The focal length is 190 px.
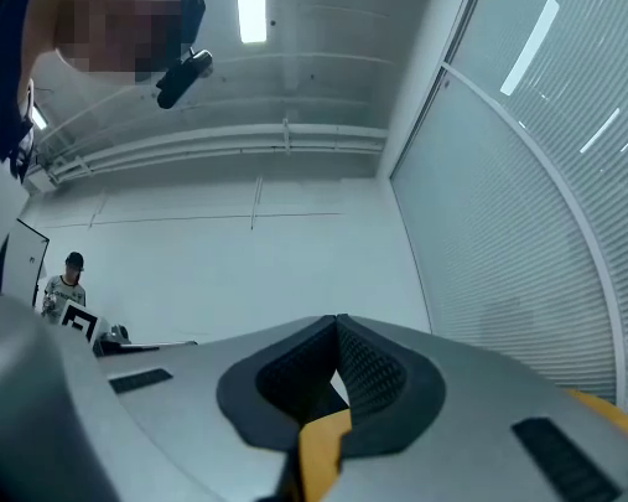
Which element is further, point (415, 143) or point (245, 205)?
point (245, 205)

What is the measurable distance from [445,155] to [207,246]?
6.874 feet

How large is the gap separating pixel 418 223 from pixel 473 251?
1.893 ft

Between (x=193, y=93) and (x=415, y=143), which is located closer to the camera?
(x=415, y=143)

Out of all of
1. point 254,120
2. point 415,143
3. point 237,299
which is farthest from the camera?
point 254,120

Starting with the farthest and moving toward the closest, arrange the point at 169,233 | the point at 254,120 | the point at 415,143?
the point at 254,120
the point at 169,233
the point at 415,143

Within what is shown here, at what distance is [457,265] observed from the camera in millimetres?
918

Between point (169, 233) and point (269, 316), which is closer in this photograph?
point (269, 316)

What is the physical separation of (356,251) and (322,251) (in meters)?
0.307

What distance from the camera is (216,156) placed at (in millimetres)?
2202

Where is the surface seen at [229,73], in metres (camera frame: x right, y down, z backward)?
(-1.141, -2.153, -1.649)

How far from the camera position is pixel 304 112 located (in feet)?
6.444

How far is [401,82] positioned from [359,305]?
1996mm

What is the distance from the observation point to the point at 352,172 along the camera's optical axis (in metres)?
2.126

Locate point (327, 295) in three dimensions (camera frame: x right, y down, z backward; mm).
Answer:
(109, 369, -1540)

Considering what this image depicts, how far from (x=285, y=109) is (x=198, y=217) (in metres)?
1.641

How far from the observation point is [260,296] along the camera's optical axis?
5.076 ft

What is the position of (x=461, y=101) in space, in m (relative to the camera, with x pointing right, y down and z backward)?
(0.806, -0.809, -0.639)

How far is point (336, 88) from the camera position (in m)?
1.857

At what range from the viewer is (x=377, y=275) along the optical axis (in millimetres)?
1583

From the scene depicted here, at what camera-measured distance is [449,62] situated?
0.600m

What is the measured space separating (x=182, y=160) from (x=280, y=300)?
2.362 m

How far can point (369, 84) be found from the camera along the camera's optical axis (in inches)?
69.06
